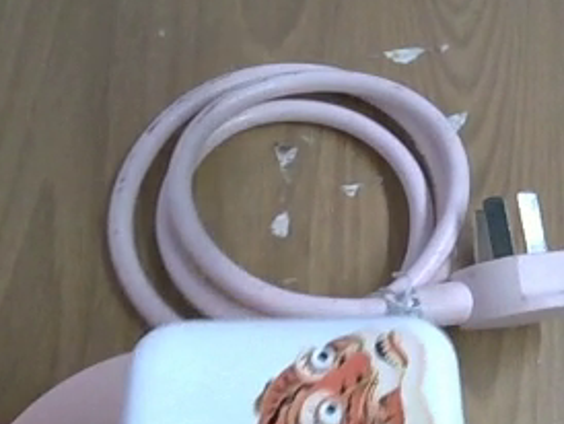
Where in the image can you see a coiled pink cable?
(285, 180)

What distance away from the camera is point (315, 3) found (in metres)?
0.296

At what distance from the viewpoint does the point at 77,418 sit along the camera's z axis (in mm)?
191

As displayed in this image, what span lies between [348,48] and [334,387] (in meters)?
0.179

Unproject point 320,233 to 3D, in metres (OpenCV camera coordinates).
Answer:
(0.012, 0.007, 0.249)

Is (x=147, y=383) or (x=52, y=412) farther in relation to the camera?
(x=52, y=412)

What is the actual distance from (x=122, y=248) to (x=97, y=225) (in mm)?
15

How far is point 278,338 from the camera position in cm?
13.6

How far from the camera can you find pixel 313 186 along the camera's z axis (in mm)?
258

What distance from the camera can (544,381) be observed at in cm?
22.6

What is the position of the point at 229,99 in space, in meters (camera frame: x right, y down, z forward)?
(-0.016, -0.035, 0.262)

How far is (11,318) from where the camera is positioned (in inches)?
9.24

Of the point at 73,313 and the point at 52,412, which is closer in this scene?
the point at 52,412

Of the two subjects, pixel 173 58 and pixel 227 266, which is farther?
pixel 173 58

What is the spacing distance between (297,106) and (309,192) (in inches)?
1.21

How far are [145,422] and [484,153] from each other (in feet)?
0.560

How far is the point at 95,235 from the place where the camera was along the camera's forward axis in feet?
0.814

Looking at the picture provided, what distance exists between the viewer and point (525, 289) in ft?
0.660
